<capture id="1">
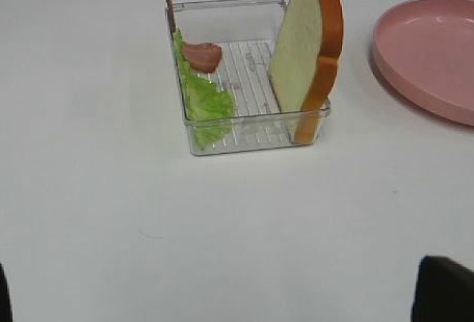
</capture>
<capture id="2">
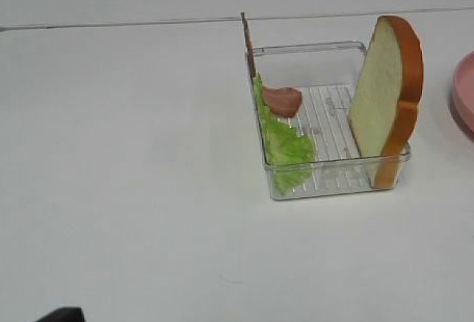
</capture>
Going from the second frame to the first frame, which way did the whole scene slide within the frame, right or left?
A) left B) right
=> A
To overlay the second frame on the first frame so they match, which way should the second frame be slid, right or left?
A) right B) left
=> B
